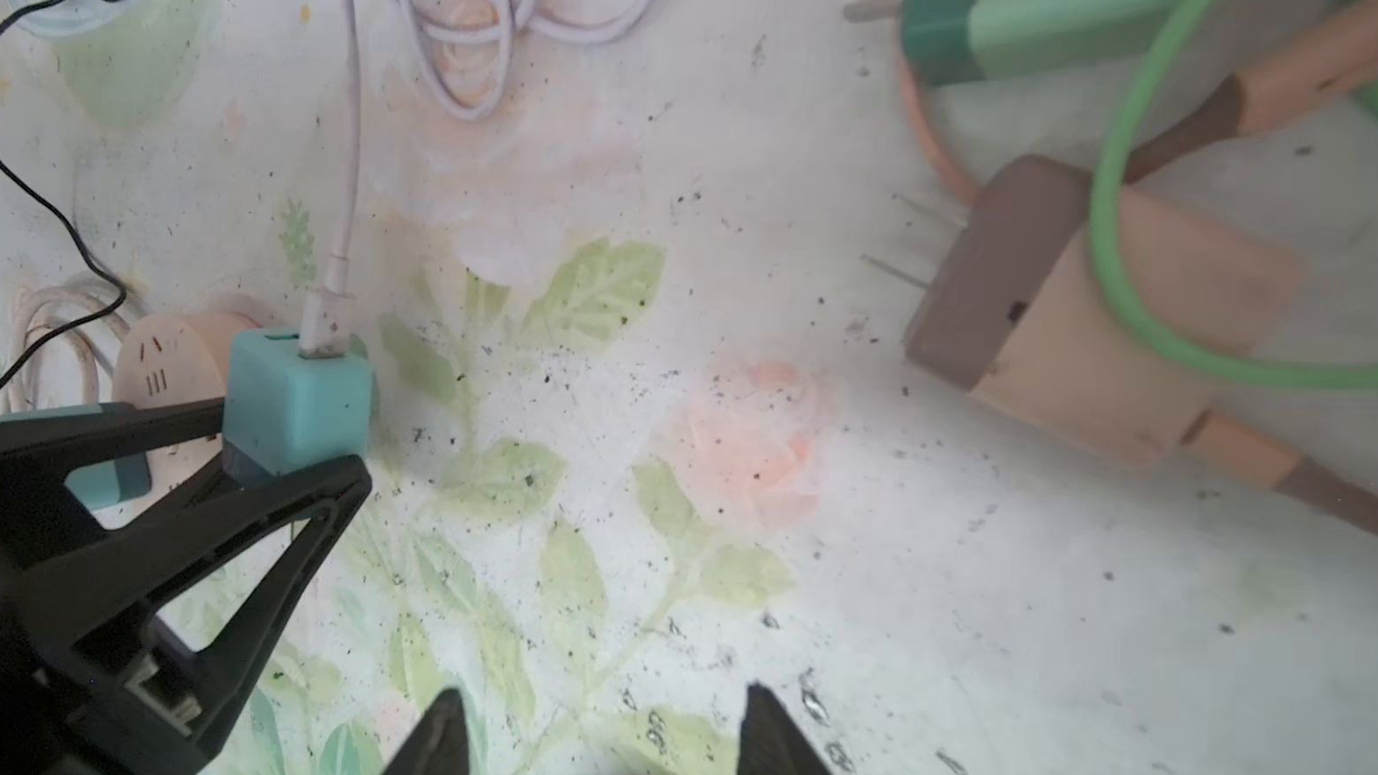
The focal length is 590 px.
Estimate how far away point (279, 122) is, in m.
0.247
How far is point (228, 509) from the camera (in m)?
0.149
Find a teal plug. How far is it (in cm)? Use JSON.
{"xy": [300, 403], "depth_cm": 16.2}
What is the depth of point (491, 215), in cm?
19.9
